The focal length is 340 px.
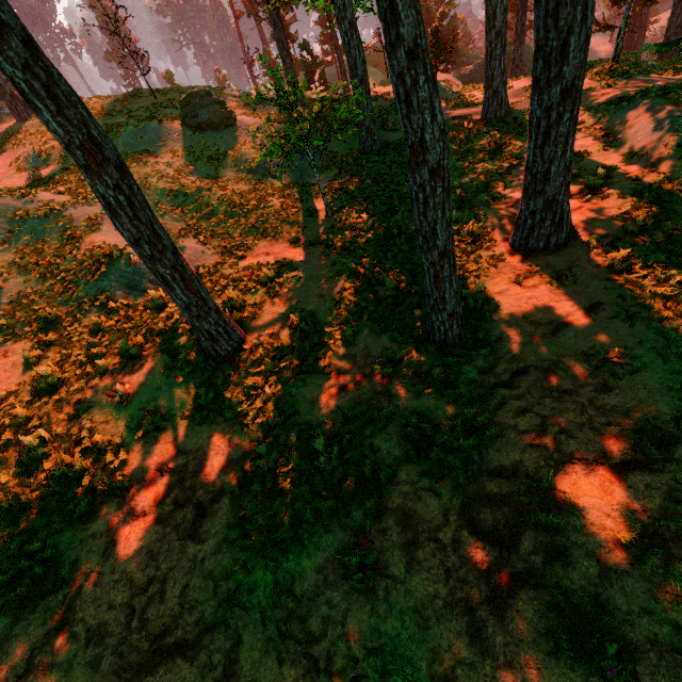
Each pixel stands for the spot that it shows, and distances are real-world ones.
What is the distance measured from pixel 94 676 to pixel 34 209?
53.5ft

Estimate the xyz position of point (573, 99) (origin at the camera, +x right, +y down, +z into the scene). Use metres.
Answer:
(4.50, -4.66, 6.59)

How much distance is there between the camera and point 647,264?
7.08 meters

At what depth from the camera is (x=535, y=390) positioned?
5.96m

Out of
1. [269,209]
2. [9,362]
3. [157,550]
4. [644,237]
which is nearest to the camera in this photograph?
[157,550]

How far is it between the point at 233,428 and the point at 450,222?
5833 millimetres

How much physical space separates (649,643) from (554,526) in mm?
1229

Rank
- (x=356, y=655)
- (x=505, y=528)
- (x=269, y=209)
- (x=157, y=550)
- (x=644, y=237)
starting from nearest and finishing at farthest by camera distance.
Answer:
(x=356, y=655) < (x=505, y=528) < (x=157, y=550) < (x=644, y=237) < (x=269, y=209)

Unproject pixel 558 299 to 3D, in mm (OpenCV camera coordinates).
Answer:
(4633, -872, 7250)

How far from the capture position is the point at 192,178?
56.1ft

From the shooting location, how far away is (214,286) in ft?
38.0

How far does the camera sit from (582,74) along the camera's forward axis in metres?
6.38

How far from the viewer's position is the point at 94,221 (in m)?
13.9

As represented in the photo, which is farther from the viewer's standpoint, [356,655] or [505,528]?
[505,528]

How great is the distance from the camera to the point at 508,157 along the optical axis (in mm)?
13445

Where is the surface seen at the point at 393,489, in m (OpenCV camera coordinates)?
(0.85, 2.38, 5.46)

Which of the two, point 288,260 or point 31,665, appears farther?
point 288,260

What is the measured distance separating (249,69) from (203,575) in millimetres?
73827

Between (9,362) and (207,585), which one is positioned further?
(9,362)

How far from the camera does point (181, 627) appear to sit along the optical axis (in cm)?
489

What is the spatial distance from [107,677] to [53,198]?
57.3ft

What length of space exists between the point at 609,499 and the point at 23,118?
39.7m

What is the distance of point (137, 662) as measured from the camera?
4.69 meters
